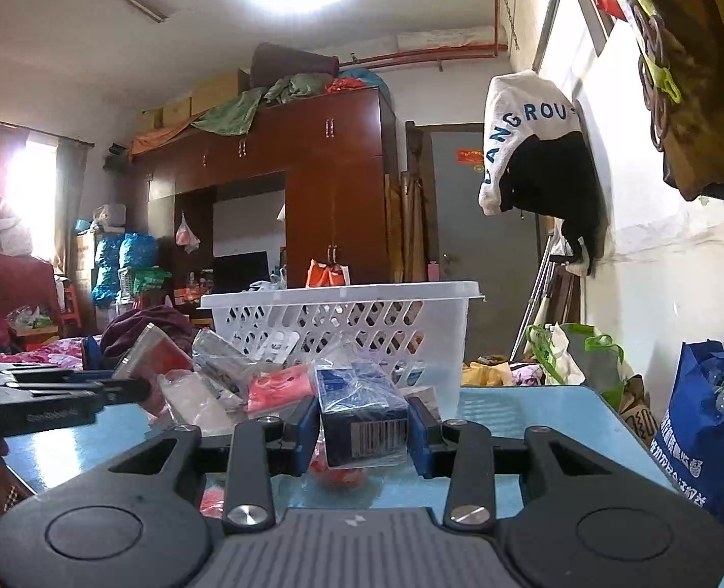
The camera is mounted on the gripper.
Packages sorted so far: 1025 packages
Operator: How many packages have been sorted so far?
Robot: 1025 packages
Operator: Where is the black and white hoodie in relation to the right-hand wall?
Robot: The hoodie is hanging next to the right-hand wall.
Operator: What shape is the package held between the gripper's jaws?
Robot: It is a rectangular box shape.
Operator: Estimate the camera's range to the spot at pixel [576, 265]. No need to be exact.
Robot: about 1.3 m
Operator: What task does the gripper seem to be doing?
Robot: Picking up packaged items
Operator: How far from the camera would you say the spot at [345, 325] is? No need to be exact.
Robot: about 0.3 m
